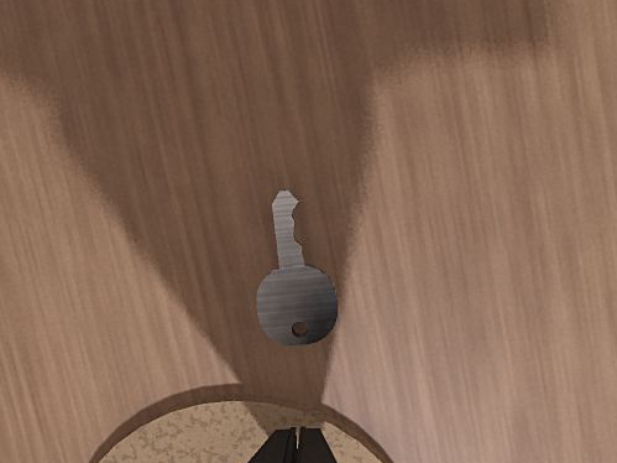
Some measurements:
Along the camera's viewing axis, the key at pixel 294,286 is 11.9 cm out.
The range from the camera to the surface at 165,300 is 12.5 cm.
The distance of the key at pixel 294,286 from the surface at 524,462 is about 7.4 cm.
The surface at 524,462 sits 12.3 cm from the camera.
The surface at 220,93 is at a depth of 11.9 cm.
